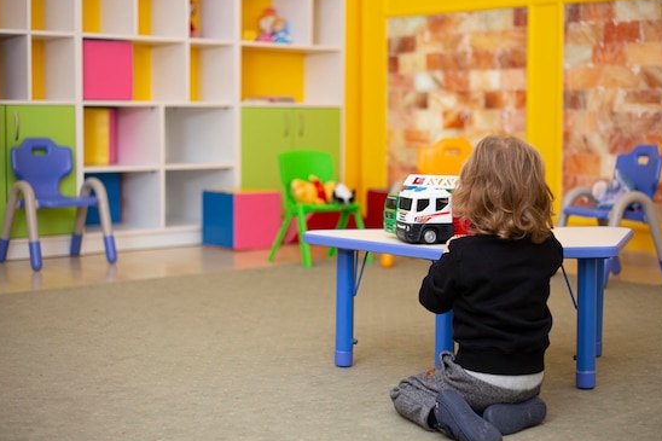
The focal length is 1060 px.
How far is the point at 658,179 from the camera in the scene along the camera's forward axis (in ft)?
17.7

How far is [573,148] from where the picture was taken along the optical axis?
237 inches

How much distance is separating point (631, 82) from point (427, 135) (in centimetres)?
152

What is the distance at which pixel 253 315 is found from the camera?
4.37 m

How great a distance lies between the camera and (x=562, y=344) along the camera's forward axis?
3892 mm

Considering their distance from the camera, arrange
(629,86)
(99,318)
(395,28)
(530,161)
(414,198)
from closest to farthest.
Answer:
(530,161), (414,198), (99,318), (629,86), (395,28)

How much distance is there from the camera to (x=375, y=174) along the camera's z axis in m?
7.20

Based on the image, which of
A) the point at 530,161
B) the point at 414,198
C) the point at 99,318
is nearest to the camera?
the point at 530,161

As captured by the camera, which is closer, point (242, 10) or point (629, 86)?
point (629, 86)

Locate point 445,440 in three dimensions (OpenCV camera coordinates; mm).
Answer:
(298, 573, 2761)

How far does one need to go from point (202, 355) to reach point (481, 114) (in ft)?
10.9

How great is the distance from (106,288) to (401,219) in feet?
6.82

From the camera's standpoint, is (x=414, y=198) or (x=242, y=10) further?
(x=242, y=10)

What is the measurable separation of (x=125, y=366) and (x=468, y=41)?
12.3 feet

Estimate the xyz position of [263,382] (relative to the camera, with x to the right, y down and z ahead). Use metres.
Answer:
(-0.21, 0.51, 3.33)

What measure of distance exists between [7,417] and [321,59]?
4692 mm

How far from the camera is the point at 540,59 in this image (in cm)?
614

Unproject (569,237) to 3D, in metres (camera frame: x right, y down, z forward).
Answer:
(0.77, 0.05, 3.42)

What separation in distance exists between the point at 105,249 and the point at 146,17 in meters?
1.68

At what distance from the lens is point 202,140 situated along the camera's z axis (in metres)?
6.77

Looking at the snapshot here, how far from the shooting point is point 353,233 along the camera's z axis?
3.50 m

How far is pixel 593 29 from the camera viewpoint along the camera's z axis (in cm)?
589

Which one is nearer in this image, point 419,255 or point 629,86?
point 419,255
